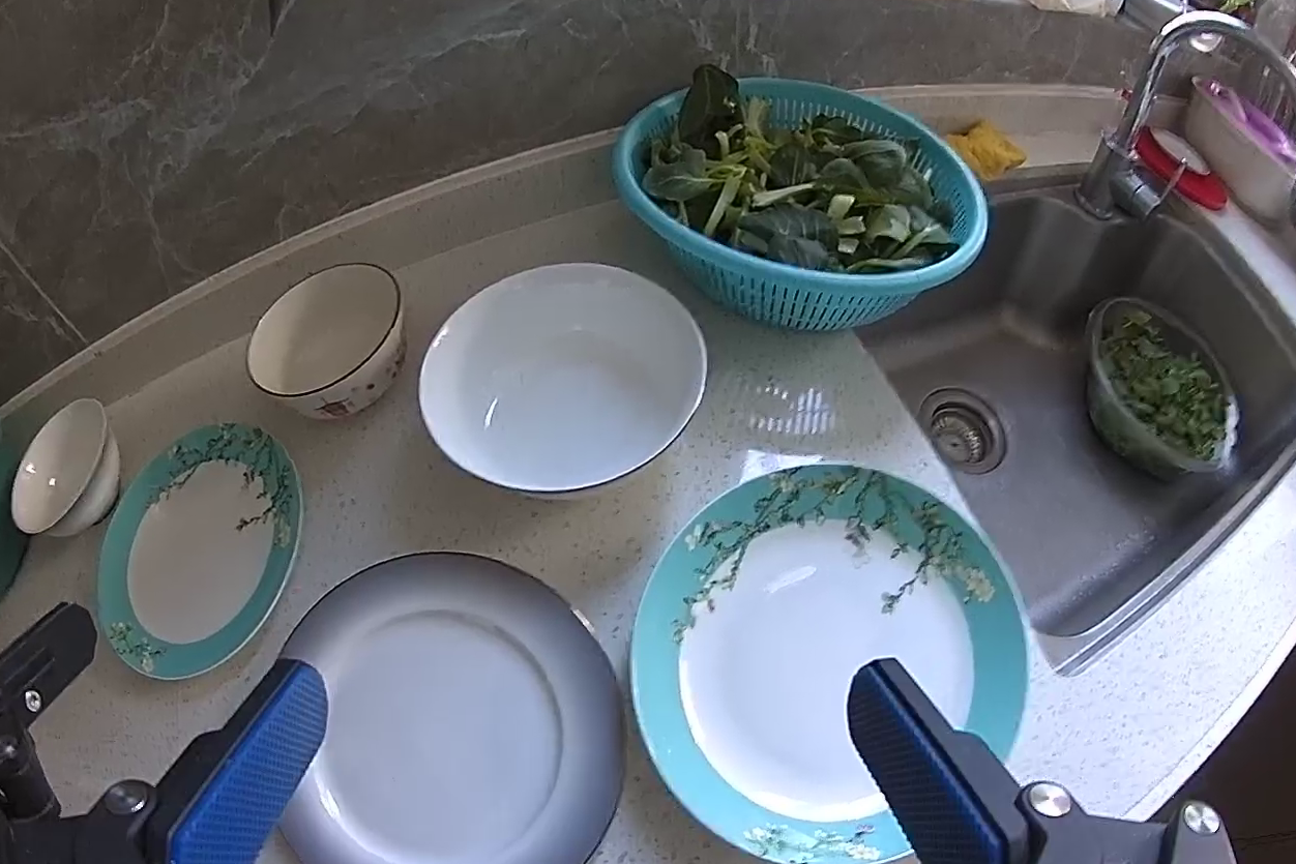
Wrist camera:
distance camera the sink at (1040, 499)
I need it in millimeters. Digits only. 552
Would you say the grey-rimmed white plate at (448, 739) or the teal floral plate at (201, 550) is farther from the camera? teal floral plate
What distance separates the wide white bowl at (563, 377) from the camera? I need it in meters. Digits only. 0.404
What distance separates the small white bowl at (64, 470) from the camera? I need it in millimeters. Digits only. 400
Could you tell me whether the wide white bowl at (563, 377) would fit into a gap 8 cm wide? nope
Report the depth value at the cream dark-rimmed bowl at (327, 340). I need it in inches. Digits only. 17.1
